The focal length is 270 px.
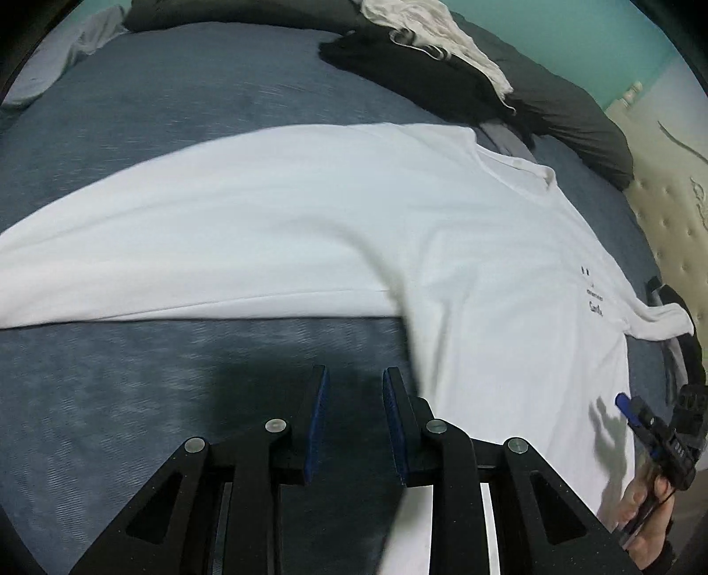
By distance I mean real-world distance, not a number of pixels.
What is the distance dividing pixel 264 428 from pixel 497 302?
176mm

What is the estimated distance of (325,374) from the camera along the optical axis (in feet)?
0.363

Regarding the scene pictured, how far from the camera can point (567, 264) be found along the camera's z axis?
255mm

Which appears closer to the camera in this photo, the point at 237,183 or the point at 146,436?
the point at 146,436

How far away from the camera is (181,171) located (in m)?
0.138

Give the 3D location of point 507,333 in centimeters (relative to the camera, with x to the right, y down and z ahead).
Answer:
(11.2, 2.3, 17.6)

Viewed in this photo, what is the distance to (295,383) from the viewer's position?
0.419 ft

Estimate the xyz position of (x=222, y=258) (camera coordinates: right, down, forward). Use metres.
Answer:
(-0.067, -0.022, 0.127)

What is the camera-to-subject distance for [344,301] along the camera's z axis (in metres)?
0.138

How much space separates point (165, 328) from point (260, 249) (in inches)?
2.59

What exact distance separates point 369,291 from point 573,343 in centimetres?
22.9

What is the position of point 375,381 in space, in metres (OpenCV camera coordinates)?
(0.011, 0.042, 0.141)

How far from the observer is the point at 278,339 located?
13.3cm

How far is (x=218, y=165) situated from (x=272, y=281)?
95mm

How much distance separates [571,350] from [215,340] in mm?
295

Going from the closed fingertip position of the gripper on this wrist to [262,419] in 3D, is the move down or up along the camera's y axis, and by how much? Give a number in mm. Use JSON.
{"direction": "down", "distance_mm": 21}

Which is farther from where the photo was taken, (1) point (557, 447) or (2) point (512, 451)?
(1) point (557, 447)

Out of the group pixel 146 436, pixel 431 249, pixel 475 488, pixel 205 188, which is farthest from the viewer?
pixel 431 249

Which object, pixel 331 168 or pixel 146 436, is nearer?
pixel 146 436

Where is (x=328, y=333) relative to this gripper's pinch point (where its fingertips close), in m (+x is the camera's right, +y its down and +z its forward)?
(-0.014, -0.018, 0.012)

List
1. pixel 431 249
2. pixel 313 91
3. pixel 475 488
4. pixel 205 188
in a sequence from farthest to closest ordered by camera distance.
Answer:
1. pixel 313 91
2. pixel 431 249
3. pixel 205 188
4. pixel 475 488

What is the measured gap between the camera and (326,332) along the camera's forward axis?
5.61 inches

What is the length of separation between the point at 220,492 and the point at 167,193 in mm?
161

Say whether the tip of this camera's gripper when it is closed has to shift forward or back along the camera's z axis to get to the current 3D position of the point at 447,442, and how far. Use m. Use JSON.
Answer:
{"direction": "back", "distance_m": 0.062}

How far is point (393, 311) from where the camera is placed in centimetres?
15.0

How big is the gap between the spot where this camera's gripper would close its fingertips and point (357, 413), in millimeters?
23

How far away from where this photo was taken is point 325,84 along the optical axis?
0.815 feet
